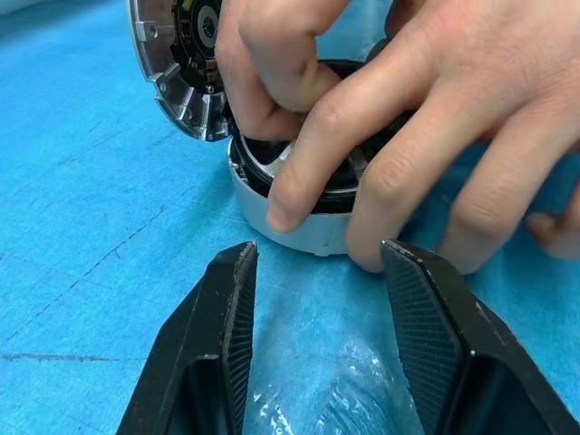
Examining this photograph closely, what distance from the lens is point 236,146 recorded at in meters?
0.161

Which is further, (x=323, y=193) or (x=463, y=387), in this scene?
(x=323, y=193)

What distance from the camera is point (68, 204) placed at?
196 millimetres

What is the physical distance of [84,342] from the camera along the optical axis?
0.448 ft

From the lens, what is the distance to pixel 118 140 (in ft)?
0.786

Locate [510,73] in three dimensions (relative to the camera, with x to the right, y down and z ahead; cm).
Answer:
(5.7, -3.8, 9.1)

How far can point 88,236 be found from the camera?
0.177m

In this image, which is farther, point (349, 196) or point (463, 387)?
point (349, 196)

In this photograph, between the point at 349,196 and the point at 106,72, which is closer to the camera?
the point at 349,196

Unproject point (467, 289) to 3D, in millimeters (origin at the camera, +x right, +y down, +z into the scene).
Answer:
(38, 15, 75)

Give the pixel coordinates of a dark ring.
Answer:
(262,168)

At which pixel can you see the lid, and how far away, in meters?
[181,62], 0.131 meters

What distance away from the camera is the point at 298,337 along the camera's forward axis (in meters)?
0.132

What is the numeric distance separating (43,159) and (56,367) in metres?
0.154

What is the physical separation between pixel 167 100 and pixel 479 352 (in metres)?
0.116

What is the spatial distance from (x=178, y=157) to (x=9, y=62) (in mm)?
268

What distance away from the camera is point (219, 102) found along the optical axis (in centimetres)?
15.7

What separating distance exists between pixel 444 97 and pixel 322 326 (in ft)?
0.290

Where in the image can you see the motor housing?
(300,234)

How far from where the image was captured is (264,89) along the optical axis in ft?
0.408
